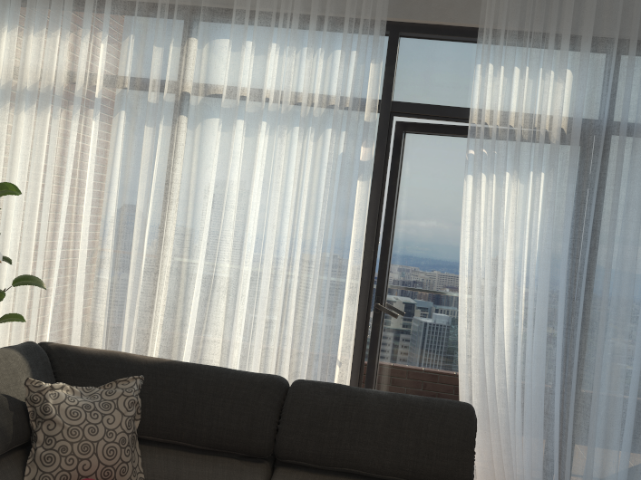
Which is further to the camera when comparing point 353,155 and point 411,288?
point 411,288

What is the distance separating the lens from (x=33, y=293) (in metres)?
4.58

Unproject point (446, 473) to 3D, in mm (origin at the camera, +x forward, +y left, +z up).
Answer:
(2547, -396, -735)

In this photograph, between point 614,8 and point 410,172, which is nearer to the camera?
point 614,8

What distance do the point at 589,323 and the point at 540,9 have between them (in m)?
1.64

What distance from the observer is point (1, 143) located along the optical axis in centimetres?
451

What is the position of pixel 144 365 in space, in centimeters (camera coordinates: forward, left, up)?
(285, 62, -45)

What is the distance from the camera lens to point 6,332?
14.8 ft

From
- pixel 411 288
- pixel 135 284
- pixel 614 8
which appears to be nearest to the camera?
pixel 614 8

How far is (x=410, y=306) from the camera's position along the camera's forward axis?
468cm

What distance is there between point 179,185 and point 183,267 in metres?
0.45

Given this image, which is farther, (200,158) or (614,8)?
(200,158)

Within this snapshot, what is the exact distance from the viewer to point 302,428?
8.68 feet

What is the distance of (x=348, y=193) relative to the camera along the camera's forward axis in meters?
4.28

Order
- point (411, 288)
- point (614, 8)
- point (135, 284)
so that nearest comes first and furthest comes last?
point (614, 8), point (135, 284), point (411, 288)

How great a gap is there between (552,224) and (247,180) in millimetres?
1602

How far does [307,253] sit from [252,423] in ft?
5.91

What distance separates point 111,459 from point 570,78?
3009mm

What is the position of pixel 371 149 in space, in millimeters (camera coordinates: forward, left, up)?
(4254, -268, 477)

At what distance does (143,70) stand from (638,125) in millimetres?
2667

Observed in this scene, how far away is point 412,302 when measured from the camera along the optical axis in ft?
15.3

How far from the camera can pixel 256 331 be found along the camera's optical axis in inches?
171

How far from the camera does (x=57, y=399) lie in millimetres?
2510
